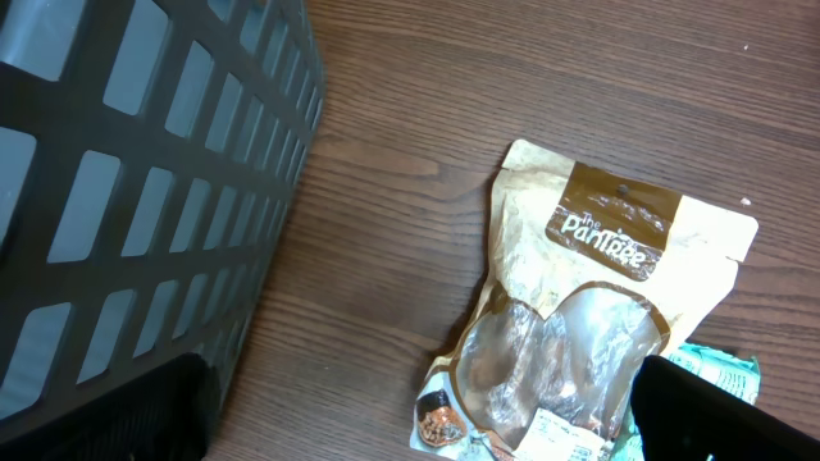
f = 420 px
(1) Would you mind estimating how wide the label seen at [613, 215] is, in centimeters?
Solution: 6.9 centimeters
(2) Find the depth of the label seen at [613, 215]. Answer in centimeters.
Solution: 26.2 centimeters
